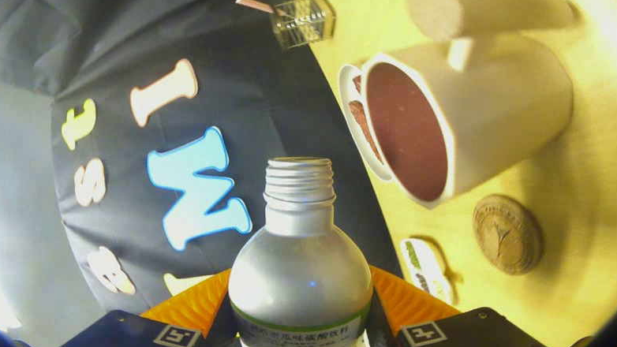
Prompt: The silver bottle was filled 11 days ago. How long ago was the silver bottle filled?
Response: 11 days ago

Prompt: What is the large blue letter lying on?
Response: The blue letter is lying on a black sheet.

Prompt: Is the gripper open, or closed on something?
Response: Closed on a silver bottle

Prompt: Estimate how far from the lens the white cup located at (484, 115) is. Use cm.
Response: 7.9 centimetres.

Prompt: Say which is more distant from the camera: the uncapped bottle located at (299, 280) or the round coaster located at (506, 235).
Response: The round coaster.

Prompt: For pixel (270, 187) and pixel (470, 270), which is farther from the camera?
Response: Pixel (470, 270).

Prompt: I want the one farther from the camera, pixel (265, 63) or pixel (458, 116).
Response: Pixel (265, 63).

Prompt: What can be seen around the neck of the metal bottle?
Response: Screw thread ridges

